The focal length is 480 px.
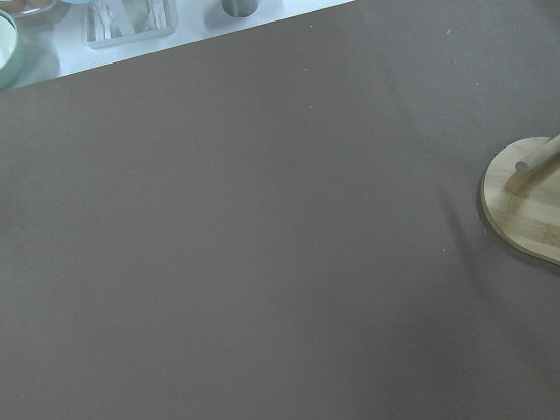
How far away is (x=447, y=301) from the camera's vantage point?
46.5cm

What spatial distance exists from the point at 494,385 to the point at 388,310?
114 mm

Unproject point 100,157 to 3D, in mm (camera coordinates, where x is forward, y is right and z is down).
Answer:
(539, -205, -60)

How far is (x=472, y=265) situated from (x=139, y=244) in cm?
34.1

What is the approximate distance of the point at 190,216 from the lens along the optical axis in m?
0.51

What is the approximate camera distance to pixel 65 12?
2.385 feet

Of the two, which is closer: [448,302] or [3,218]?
[448,302]

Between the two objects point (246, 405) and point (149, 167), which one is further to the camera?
point (149, 167)

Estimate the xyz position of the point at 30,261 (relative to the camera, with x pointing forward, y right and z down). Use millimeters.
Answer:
(500, -267, 55)

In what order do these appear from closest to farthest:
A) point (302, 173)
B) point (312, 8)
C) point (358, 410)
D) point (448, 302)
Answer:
1. point (358, 410)
2. point (448, 302)
3. point (302, 173)
4. point (312, 8)

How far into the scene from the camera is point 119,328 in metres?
0.47

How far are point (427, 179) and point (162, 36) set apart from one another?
17.71 inches

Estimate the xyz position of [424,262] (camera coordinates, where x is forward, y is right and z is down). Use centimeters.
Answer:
(47.9, 14.4, 5.3)

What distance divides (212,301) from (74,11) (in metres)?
0.53

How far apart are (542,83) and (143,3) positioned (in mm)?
562

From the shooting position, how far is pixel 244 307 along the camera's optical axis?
1.551ft

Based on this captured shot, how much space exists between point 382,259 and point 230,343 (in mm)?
173

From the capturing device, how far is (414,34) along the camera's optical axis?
0.57 m

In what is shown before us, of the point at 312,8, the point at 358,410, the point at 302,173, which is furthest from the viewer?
the point at 312,8

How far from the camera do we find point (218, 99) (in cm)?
55.6

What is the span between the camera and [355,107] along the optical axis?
544mm

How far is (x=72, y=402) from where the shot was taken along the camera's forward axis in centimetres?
44.9

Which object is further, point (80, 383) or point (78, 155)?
point (78, 155)
